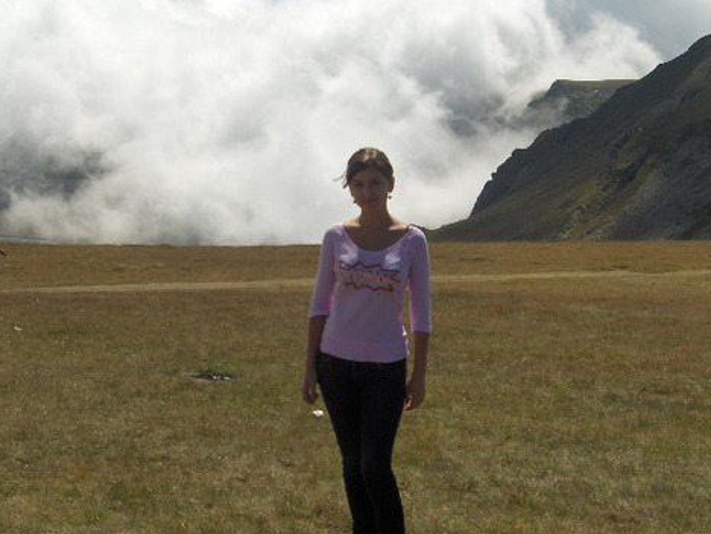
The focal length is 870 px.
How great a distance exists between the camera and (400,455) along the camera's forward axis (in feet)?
40.6

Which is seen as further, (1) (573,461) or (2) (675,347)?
(2) (675,347)

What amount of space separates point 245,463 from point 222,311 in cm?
1873

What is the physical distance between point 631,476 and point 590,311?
20.0m

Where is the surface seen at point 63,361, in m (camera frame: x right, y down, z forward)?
(-6.45, 2.08, 19.14)

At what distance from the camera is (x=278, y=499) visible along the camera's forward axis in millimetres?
10489

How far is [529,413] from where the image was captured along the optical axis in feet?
49.6

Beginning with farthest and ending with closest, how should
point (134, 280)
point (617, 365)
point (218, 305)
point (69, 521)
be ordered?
point (134, 280) > point (218, 305) > point (617, 365) > point (69, 521)

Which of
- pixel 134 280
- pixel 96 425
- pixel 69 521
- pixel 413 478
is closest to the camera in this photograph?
pixel 69 521

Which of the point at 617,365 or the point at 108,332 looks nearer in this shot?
the point at 617,365

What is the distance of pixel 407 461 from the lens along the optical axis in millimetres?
12140

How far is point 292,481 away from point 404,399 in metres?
3.64

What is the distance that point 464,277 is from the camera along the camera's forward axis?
61.4 m

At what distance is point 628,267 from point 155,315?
53.2 meters

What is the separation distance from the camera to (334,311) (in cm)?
823

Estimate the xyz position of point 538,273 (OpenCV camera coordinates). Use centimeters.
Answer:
(1395, 48, 6697)

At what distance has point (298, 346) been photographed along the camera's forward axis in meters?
22.5

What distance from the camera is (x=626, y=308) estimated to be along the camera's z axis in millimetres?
33054

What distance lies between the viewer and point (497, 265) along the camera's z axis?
252 ft

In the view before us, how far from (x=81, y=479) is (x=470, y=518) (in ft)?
16.1

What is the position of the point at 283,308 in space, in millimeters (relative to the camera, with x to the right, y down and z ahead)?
(-2655, 1514, 32057)

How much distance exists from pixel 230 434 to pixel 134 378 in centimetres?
489

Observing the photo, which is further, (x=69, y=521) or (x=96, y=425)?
(x=96, y=425)
